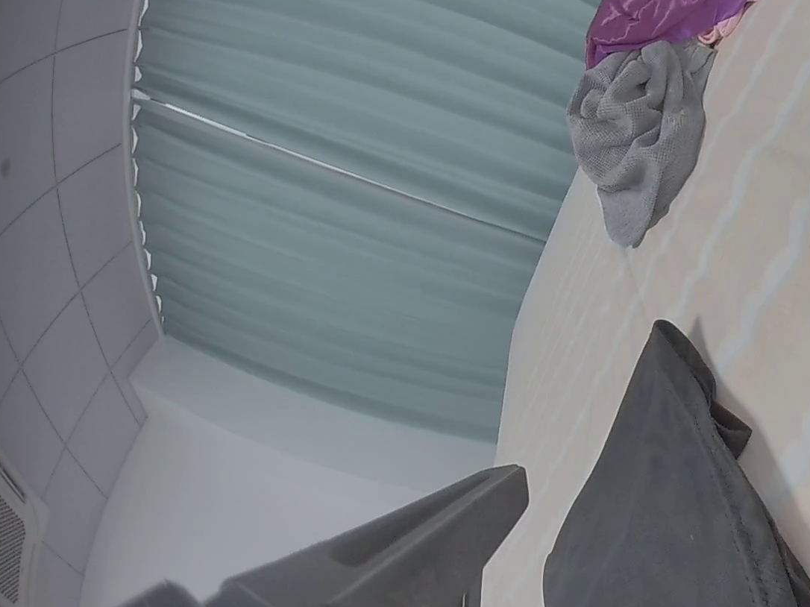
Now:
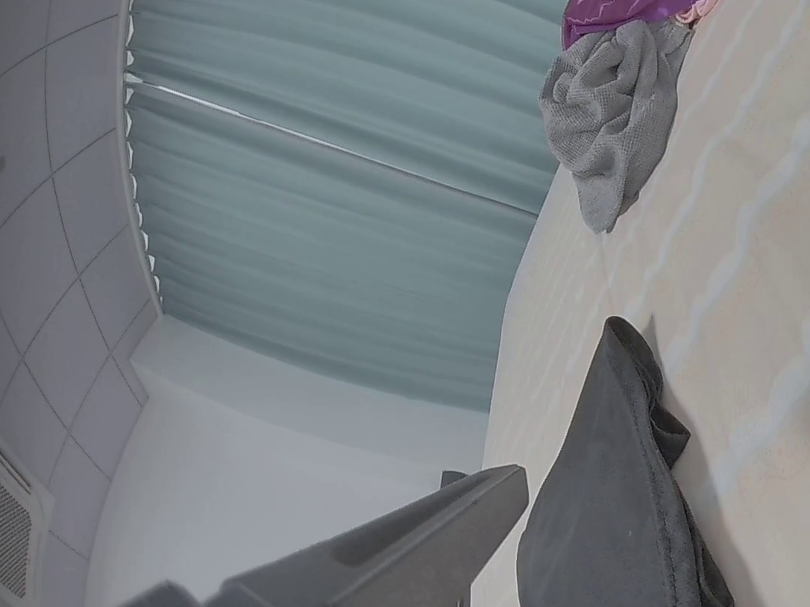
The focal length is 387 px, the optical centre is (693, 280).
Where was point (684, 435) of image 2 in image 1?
[745, 431]
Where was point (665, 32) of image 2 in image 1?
[689, 52]
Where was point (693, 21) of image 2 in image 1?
[715, 41]
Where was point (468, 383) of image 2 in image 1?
[472, 412]
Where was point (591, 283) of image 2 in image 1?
[618, 297]
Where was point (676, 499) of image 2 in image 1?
[748, 493]
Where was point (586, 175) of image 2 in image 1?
[614, 190]
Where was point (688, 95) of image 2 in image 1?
[718, 110]
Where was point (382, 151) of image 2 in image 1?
[390, 176]
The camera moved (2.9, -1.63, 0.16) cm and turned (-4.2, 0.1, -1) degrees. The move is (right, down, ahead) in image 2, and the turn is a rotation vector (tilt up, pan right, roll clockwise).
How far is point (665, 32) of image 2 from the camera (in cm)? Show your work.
Match in image 1: (689, 52)
Lens distortion: too large to triangulate
Estimated depth ≈ 37.2 cm
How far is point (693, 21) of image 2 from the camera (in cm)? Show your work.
Match in image 1: (715, 41)
Lens distortion: too large to triangulate
Estimated depth ≈ 37.7 cm
